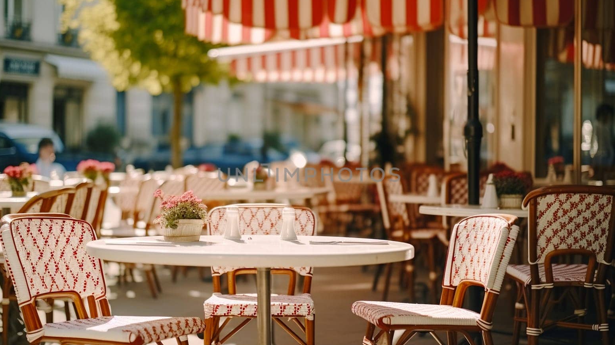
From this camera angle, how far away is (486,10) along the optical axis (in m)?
6.91

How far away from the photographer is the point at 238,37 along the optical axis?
8899mm

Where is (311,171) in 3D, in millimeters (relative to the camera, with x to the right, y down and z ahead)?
(47, -16, 10344)

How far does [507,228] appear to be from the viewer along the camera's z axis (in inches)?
125

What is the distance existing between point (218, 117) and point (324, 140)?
1174cm

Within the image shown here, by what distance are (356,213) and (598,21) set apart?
14.4 ft

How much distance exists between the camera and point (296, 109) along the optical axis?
38.3 meters

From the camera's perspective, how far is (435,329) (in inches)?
125

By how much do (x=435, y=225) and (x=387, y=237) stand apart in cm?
44

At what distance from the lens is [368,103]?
13.2m

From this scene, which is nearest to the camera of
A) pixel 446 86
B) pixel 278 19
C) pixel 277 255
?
pixel 277 255

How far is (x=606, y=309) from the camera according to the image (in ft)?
13.1

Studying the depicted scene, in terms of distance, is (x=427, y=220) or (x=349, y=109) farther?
(x=349, y=109)

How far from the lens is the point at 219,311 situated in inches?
138

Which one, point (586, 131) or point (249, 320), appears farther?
point (586, 131)

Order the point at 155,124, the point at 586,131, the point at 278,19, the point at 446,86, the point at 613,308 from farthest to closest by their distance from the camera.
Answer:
the point at 155,124 > the point at 446,86 > the point at 278,19 > the point at 586,131 > the point at 613,308

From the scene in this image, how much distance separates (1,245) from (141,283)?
424 cm

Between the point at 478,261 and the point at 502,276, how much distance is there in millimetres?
175

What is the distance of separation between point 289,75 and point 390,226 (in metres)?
7.68

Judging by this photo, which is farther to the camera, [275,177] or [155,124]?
[155,124]

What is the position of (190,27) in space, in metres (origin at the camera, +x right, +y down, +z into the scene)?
(-1.18, -1.46, 7.94)

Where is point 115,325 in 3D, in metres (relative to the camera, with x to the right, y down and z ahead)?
(-0.75, 0.59, 3.06)

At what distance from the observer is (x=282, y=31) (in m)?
8.68
